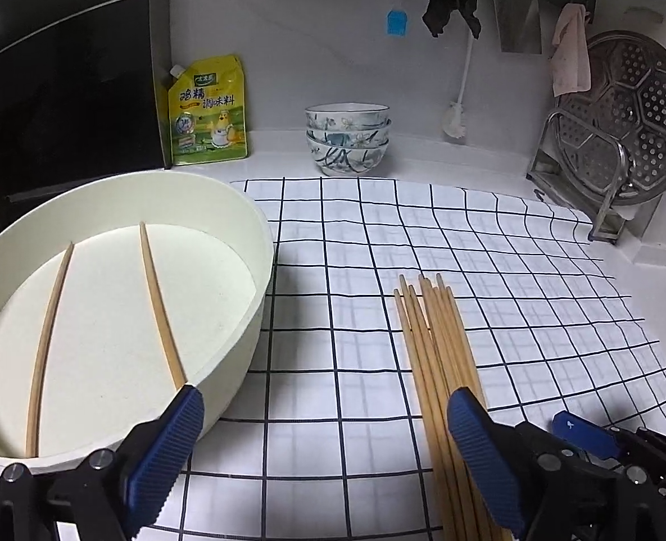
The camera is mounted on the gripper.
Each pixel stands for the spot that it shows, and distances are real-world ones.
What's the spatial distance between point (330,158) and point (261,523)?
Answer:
Somewhere around 16.5 inches.
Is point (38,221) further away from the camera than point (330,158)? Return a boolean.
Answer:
False
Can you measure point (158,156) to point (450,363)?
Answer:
approx 19.4 inches
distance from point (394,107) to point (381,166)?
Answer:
About 4.4 inches.
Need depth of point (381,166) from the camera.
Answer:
I'd estimate 21.3 inches.
